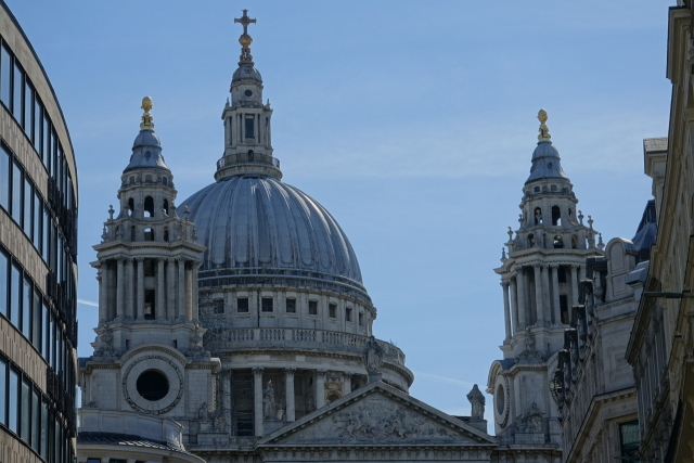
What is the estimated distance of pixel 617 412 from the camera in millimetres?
70250

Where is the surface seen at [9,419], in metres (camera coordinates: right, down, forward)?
(-8.29, 4.60, 45.00)

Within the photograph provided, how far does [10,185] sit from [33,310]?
4279 mm

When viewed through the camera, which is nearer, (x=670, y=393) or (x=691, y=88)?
(x=691, y=88)

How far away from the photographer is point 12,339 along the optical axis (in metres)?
45.5

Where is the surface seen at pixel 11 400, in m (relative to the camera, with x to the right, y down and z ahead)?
(-8.31, 4.19, 45.41)

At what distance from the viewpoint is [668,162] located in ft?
138

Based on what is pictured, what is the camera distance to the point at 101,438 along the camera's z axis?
75312 millimetres

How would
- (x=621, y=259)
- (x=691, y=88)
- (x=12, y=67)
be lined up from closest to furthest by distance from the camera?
(x=691, y=88), (x=12, y=67), (x=621, y=259)

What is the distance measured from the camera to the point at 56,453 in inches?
2119

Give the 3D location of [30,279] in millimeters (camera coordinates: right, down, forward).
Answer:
(-8317, 1255, 48250)

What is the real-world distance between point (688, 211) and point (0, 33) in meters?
16.9

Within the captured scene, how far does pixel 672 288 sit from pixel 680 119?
9881 mm

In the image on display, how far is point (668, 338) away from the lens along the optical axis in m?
49.7

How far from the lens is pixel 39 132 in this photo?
50.5 metres

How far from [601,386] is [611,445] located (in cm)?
229

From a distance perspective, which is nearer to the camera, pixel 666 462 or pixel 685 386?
pixel 685 386

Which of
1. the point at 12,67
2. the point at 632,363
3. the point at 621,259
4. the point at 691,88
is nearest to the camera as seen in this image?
the point at 691,88

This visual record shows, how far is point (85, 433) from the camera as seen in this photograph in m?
75.6

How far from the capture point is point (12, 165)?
46000 millimetres

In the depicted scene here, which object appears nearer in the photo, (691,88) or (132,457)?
(691,88)

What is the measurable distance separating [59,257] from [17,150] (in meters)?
8.08

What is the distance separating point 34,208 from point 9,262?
13.2 ft
